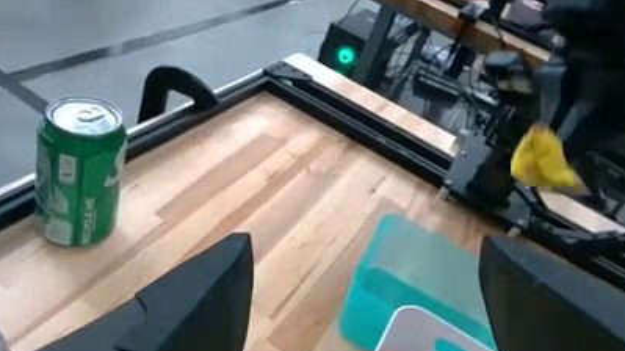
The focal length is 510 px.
1. Say the depth of the yellow candy packet.
38.1 centimetres
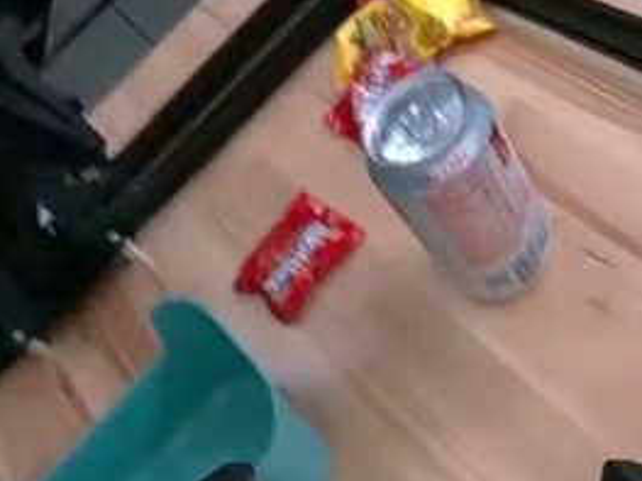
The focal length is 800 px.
2. Say the depth of the silver can at column 450, row 174.
35.8 centimetres
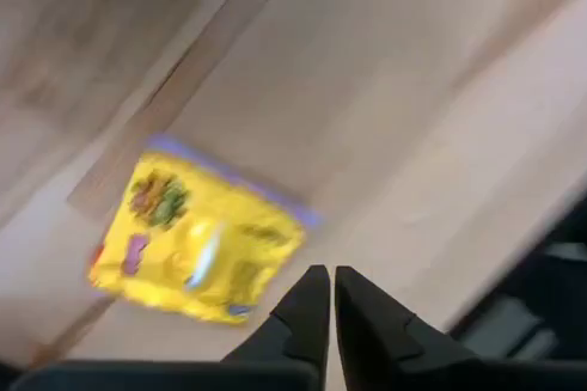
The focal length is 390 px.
3. Say the depth of the yellow candy packet.
16.5 centimetres
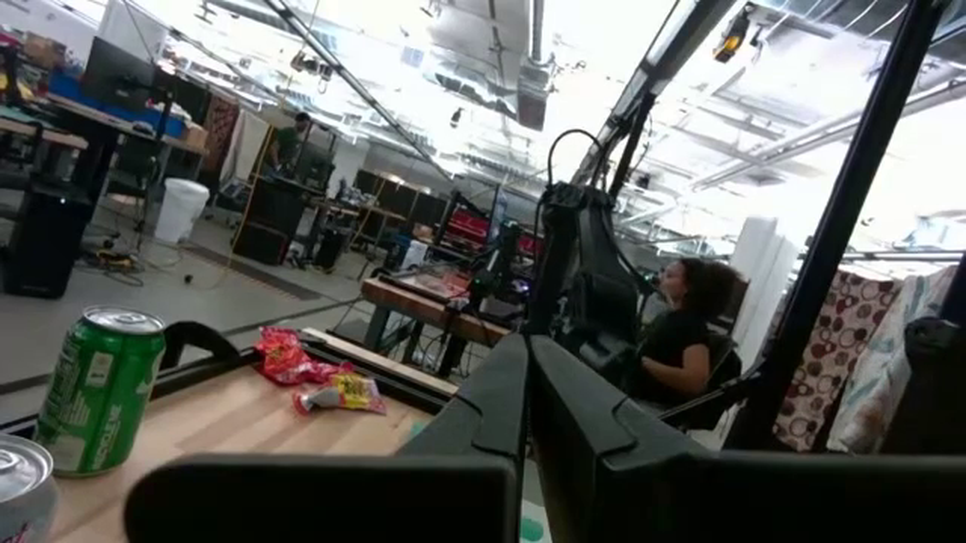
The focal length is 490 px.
4. Say the depth of the green can at column 112, row 352.
36.0 centimetres
